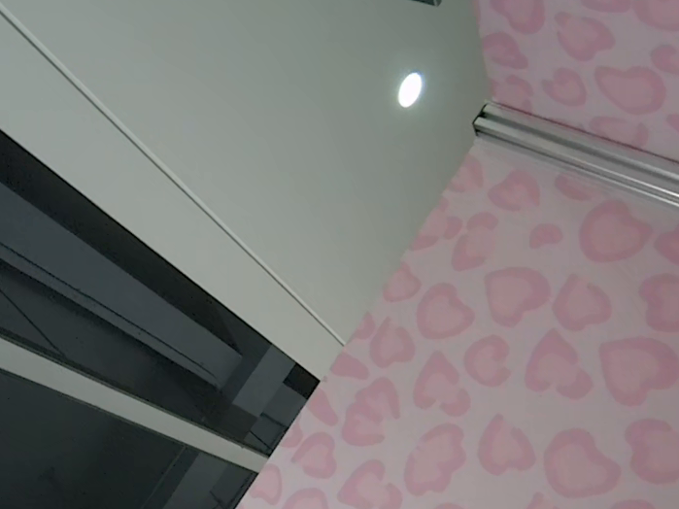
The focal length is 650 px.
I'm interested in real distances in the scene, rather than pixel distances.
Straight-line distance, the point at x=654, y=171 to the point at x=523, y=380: 10 in.
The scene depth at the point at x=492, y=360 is 33 in.
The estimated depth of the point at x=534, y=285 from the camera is 34 in.
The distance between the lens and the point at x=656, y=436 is 30 in.
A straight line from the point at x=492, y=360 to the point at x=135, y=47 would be 53 in long.
